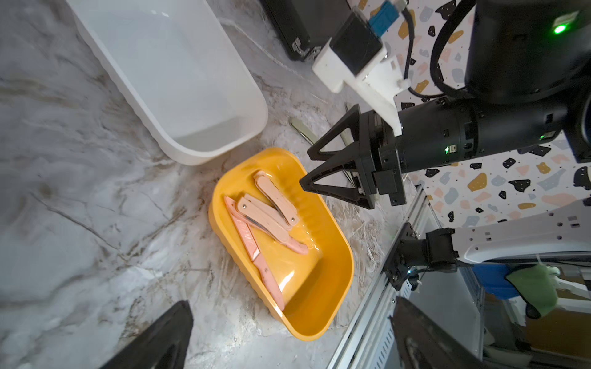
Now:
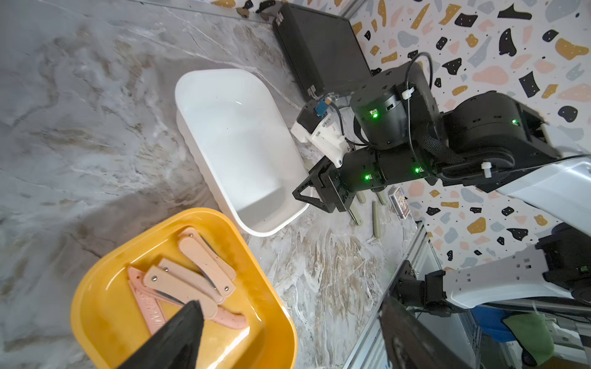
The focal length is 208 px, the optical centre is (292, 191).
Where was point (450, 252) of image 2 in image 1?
[451, 213]
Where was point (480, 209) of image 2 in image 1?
[480, 165]
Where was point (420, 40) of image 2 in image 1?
out of view
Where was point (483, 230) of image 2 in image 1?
[484, 186]
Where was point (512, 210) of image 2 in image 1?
[513, 161]
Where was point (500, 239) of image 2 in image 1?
[502, 193]
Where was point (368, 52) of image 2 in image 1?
[356, 6]
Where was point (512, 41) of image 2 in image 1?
out of view
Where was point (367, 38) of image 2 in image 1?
out of view
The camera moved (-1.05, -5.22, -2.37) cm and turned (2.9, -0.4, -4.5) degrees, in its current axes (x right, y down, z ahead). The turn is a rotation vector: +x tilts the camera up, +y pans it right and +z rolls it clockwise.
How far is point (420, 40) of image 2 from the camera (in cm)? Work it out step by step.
Same point in image 1: out of view, so can't triangulate
Depth by eye ≈ 60.1 cm
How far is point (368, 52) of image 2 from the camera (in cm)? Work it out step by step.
Same point in image 1: (356, 6)
Lens distortion: small, but non-square pixels can throw off triangulation
Depth by eye ≈ 70.0 cm
